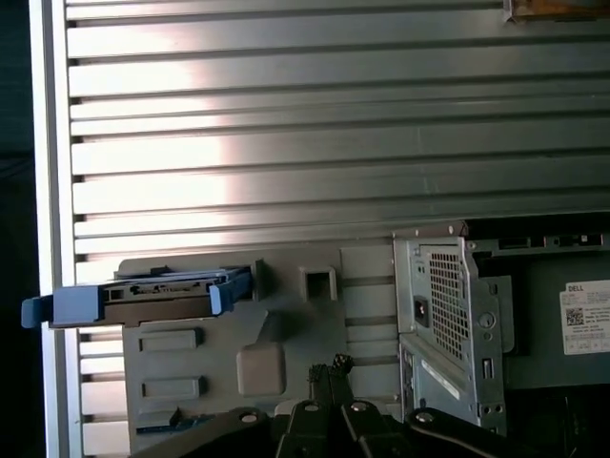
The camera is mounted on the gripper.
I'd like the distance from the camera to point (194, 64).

0.381 m.

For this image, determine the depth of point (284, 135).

0.381 m.

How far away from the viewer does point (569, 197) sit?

0.384 m.

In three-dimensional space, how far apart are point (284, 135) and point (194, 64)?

0.117 m.

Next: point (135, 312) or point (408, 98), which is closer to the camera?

Point (135, 312).

